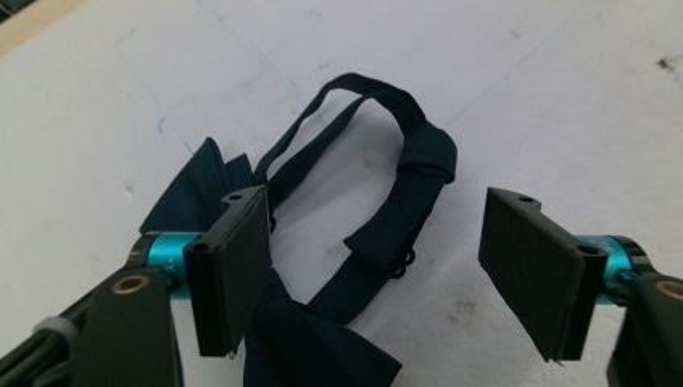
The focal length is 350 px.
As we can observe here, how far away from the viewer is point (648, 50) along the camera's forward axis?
14.2 centimetres

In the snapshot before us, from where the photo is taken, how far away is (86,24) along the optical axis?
20.3 cm

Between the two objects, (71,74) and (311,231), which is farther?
(71,74)

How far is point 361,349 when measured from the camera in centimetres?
10.5

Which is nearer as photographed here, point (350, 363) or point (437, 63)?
point (350, 363)

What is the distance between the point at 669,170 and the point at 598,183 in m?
0.02

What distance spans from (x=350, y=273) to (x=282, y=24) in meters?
0.13

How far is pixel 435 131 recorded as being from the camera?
124 mm

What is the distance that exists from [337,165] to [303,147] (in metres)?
0.02

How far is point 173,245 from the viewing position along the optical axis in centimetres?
7.4

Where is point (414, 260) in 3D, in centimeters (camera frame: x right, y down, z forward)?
(2.7, 2.4, 12.8)

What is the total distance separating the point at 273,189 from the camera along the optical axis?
0.475ft

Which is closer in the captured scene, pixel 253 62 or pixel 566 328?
pixel 566 328

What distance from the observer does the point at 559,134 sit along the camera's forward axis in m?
0.14

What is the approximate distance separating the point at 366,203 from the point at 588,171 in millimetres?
84

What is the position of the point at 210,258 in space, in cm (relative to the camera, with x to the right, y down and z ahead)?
(-2.5, 1.2, 6.5)

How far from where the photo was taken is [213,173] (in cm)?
12.2

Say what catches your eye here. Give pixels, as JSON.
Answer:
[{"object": "dark blue bow tie", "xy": [376, 237]}]
